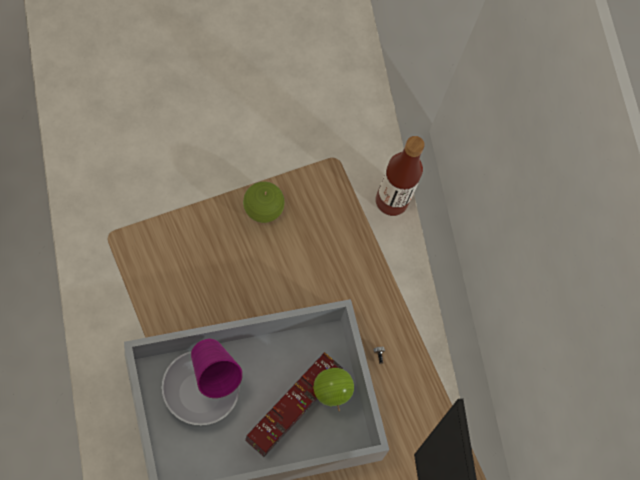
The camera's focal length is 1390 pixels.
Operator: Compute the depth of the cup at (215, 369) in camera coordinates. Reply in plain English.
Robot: Around 2.26 metres.
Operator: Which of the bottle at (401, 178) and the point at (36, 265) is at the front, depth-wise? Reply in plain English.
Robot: It's the bottle at (401, 178).
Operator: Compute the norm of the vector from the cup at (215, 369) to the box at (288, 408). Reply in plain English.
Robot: Roughly 0.14 metres in a straight line.
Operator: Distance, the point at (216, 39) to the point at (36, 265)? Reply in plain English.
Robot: It comes to 1.00 metres.
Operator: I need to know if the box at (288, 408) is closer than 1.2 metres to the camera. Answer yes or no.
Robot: No
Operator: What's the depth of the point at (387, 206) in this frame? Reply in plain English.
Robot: I'd say 2.42 metres.
